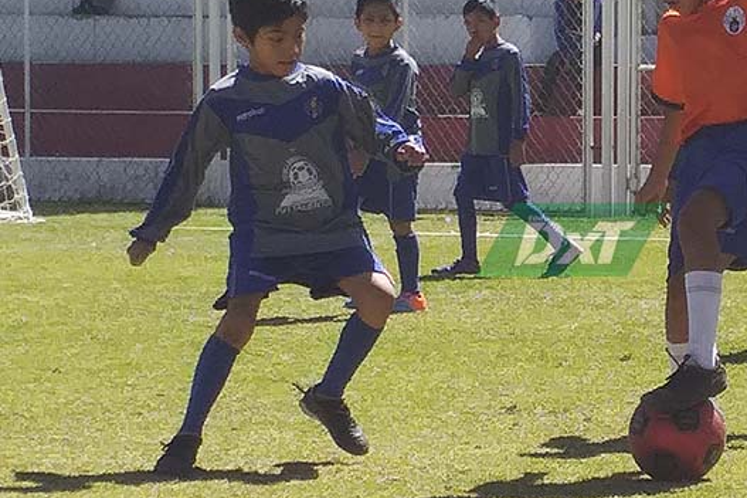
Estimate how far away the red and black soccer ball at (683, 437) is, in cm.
633.2
